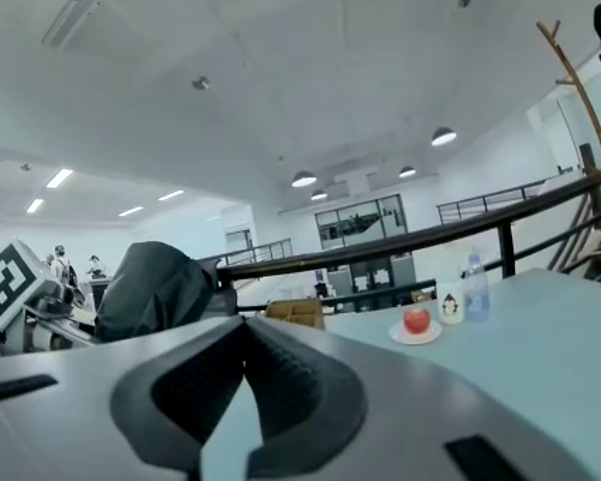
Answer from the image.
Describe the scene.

A gripper's dark jaws are in the foreground, with a pale table beyond them holding a red, apple-like fruit on a small plate, a white cup and a clear bottle. Behind the table are dark railings and a large white room with ceiling lights. A few people are visible in the background on the left.

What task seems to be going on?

Possibly tabletop object handling with a gripper.

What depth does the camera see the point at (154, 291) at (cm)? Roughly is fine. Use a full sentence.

The point at (154, 291) lies at roughly 17 centimeters from the camera.

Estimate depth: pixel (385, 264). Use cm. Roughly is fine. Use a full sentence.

The estimated depth of pixel (385, 264) from the camera is 770 centimeters.

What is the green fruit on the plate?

The fruit on the plate is red, not green, and looks like an apple.

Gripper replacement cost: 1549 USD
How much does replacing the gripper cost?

Replacing the gripper costs 1549 USD.

